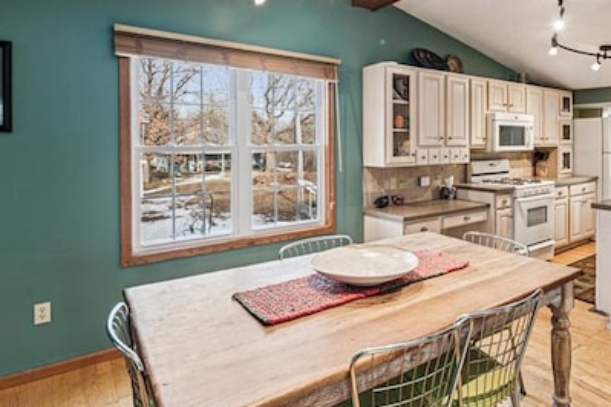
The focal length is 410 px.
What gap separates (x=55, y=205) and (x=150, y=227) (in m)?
0.58

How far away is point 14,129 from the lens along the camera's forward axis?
265 cm

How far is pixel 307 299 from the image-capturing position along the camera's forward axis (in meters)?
1.70

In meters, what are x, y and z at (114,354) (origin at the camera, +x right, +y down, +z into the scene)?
(-1.21, 0.96, 3.10)

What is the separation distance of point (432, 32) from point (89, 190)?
11.5 ft

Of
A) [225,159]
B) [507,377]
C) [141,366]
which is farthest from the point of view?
[225,159]

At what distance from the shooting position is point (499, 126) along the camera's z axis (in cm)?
437

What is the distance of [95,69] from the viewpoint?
2.79m

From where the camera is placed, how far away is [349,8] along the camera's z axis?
3626 millimetres

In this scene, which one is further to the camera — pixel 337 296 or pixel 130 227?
pixel 130 227

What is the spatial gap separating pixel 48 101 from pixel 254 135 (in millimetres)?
1324

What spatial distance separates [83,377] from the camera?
290 cm

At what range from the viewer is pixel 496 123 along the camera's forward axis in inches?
170

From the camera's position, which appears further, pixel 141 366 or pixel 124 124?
pixel 124 124

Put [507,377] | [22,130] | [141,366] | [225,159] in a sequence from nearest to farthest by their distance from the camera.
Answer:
[141,366] < [507,377] < [22,130] < [225,159]

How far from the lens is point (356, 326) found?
4.82ft

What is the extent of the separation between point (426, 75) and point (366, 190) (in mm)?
1262

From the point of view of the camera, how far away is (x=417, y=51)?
4030 millimetres

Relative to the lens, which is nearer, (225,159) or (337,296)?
(337,296)

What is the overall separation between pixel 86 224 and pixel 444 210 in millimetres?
2800

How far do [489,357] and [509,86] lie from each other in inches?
150

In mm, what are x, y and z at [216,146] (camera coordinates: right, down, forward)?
(-648, -455, 3282)

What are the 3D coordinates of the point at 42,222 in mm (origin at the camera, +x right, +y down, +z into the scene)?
(-1530, 87, 2795)
